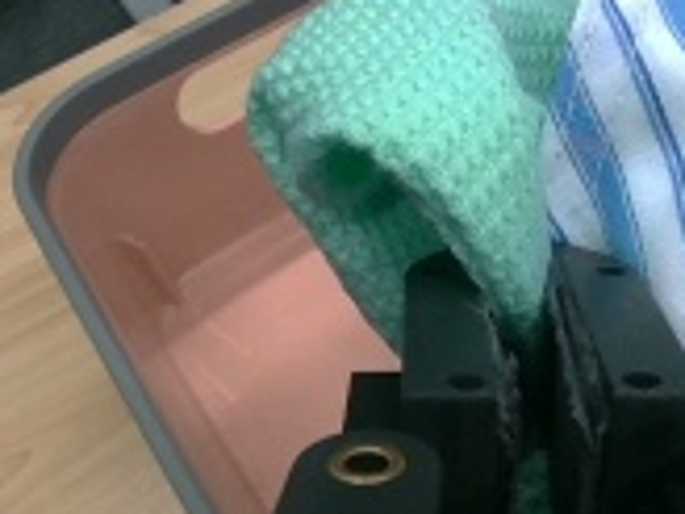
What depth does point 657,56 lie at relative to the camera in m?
0.104

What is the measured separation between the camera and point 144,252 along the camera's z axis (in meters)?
0.324

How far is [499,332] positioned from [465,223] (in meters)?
0.014

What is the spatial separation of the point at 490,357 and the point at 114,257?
23.5 cm

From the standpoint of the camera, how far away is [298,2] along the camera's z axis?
0.996 ft

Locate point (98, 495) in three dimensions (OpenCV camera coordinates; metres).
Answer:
(-0.079, 0.078, 0.301)

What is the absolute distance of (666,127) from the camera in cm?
10.3

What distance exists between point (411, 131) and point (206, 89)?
0.719 ft

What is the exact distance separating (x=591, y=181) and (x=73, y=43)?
158.1 centimetres

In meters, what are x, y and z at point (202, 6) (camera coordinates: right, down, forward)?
(-0.064, -0.118, 0.453)

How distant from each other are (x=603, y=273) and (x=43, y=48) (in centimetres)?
161.3

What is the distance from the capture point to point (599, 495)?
7.8cm

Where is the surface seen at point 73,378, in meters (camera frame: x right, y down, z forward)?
(-0.094, 0.044, 0.333)

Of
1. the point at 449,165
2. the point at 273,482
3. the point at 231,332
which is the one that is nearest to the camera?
the point at 449,165

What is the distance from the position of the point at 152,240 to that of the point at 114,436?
0.068m

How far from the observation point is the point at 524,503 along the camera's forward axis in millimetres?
94

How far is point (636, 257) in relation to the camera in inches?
3.99

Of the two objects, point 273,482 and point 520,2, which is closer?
point 520,2

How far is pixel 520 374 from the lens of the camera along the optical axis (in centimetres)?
10.0

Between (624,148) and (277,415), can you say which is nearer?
(624,148)

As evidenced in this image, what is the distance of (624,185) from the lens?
0.339 ft

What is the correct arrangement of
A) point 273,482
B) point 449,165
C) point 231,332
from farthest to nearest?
point 231,332
point 273,482
point 449,165
